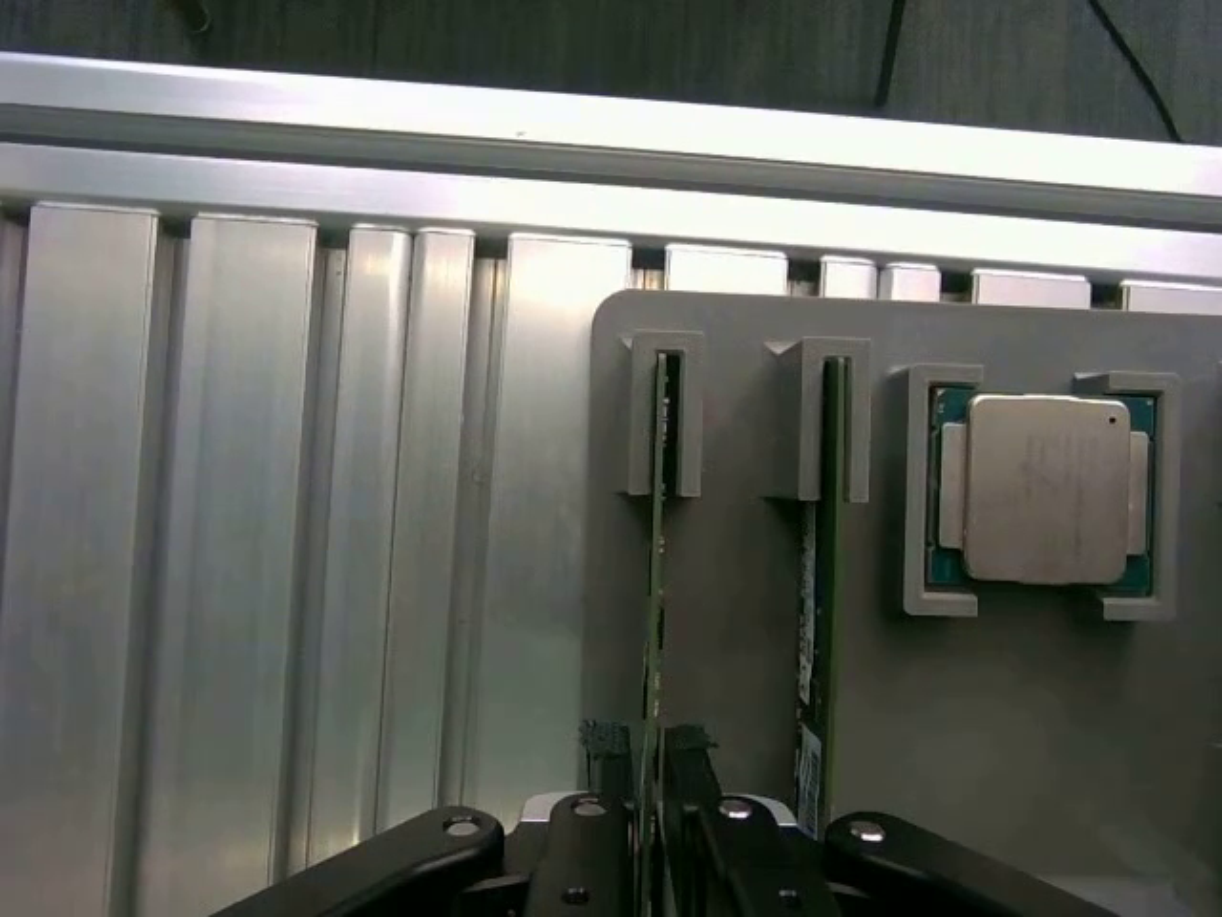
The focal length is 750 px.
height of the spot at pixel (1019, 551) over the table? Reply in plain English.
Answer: Relative to the table, the height of the spot at pixel (1019, 551) is 21 mm.
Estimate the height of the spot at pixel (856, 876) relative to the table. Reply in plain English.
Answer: Measured up from the table, the spot at pixel (856, 876) is at 88 mm.
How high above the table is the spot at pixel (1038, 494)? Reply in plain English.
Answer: Relative to the table, the height of the spot at pixel (1038, 494) is 21 mm.
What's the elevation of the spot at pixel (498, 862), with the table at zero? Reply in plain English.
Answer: The spot at pixel (498, 862) is 85 mm above the table.
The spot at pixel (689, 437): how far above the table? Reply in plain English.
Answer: The spot at pixel (689, 437) is 29 mm above the table.
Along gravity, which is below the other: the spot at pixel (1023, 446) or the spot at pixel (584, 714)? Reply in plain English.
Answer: The one that's lower is the spot at pixel (584, 714).
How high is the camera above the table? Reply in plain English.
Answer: The camera is 188 mm above the table.
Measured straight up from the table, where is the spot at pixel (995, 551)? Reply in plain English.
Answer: Relative to the table, the height of the spot at pixel (995, 551) is 21 mm.
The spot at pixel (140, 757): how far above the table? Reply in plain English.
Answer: The spot at pixel (140, 757) is 0 mm above the table.
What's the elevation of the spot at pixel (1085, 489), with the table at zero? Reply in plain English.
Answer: The spot at pixel (1085, 489) is 21 mm above the table.
